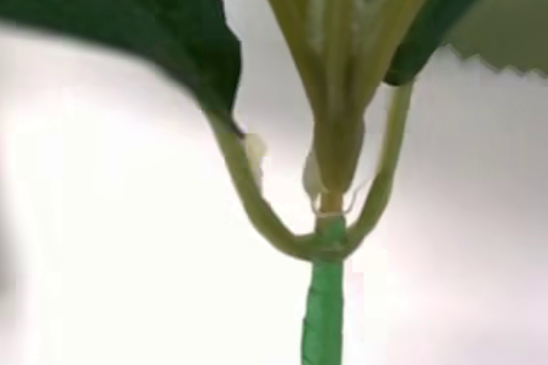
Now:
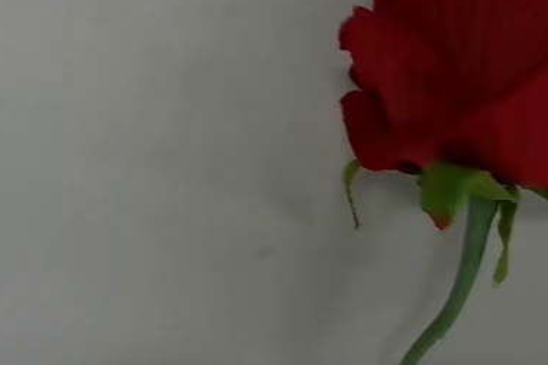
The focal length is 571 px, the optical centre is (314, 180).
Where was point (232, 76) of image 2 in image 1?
out of view
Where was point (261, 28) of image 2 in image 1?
out of view
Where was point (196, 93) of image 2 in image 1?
out of view
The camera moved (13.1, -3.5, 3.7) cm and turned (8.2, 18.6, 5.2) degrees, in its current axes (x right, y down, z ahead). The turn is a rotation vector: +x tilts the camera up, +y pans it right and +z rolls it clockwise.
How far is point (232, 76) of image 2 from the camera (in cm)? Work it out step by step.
In image 1: out of view, so can't triangulate
Depth by eye ~ 15.5 cm
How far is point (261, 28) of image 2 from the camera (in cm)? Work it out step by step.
In image 1: out of view, so can't triangulate
Depth by eye ~ 15.3 cm
